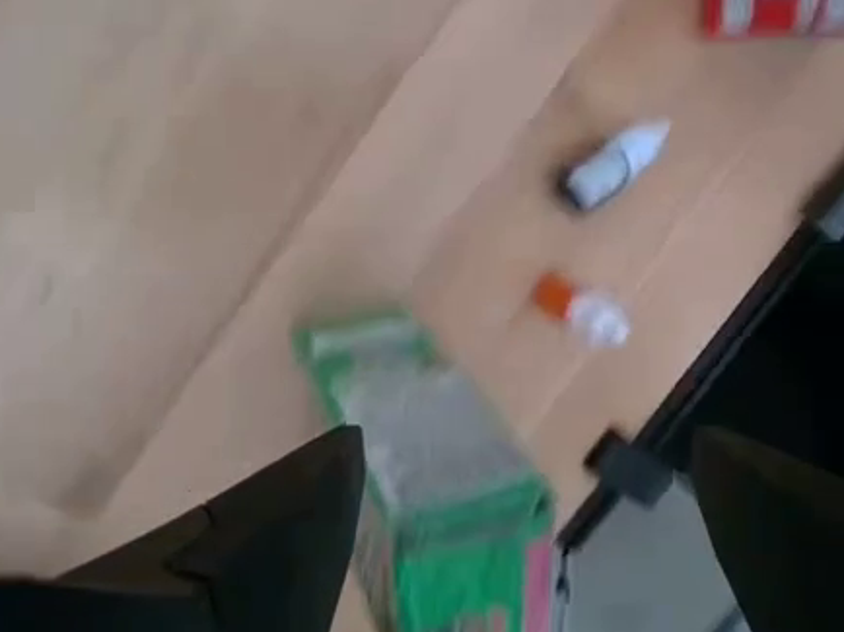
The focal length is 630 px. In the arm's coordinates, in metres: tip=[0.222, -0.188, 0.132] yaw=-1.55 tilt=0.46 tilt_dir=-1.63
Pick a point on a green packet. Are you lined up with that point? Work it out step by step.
Green packet: pixel (456, 522)
Going straight down, the gripper lands at: (332, 273)
Error right in the picture ≈ -0.005 m (measured parallel to the ground, though from here the point appears right of the landing spot)
Error up in the picture ≈ -0.026 m
Picture right, in the arm's axes = (cos(yaw), sin(yaw)) = (cos(-1.55), sin(-1.55)) = (0.021, -1.000)
Picture up, in the arm's axes = (-sin(yaw), cos(yaw)) = (1.000, 0.021)
Move = error right * picture right + error up * picture up = -0.005 * (0.021, -1.000) + (-0.026) * (1.000, 0.021) = (-0.026, 0.004) m
New position = tip + move = (0.222, -0.188) + (-0.026, 0.004) = (0.196, -0.184) m
Distance to move = sqrt((-0.026)^2 + 0.004^2) = 0.026 m
Lined up (within 0.02 m)? 0.026 >= 0.02, so no
